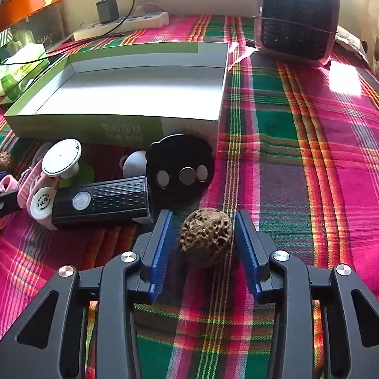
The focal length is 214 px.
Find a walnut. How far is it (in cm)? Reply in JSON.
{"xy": [205, 236], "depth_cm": 10.1}
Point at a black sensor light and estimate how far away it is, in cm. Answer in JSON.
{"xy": [107, 203], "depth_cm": 11.3}
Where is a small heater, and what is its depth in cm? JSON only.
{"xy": [297, 20], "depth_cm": 21.3}
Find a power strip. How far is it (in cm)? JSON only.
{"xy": [126, 25], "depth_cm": 40.1}
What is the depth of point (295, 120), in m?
0.187
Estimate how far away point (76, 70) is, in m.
0.270
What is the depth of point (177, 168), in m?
0.131
